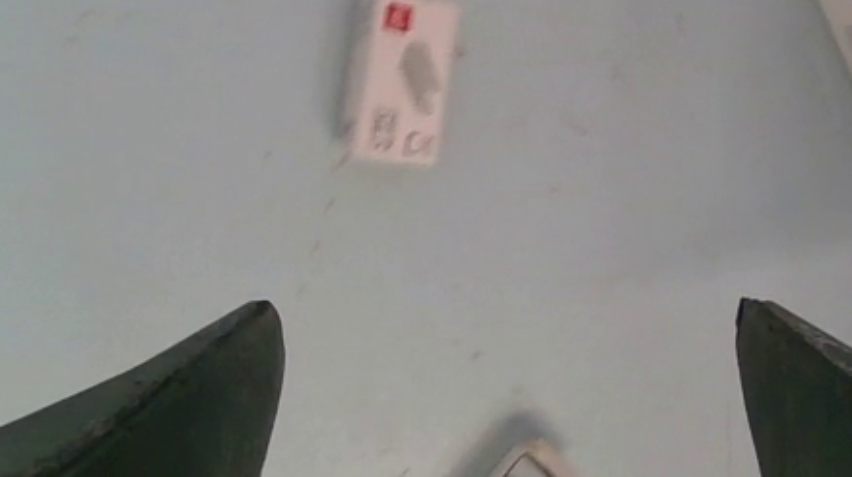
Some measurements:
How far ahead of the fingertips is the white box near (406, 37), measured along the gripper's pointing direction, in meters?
0.133
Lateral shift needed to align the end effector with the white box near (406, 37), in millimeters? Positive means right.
-33
